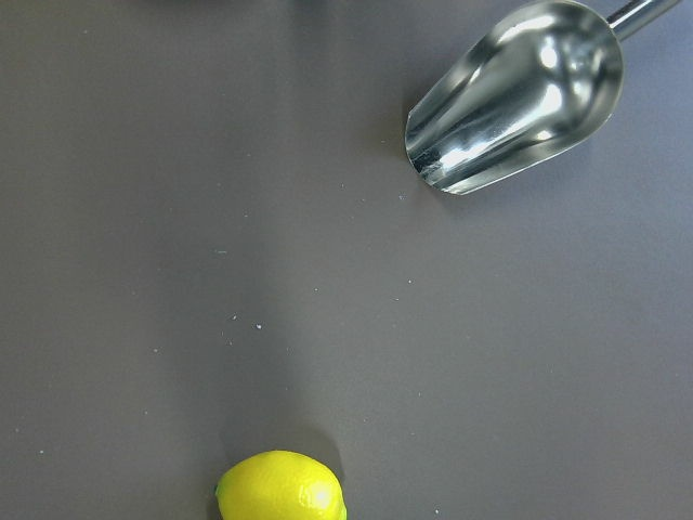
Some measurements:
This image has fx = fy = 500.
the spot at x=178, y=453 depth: 38 centimetres
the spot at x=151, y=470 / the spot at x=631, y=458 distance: 37 centimetres
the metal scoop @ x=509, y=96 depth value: 34 centimetres
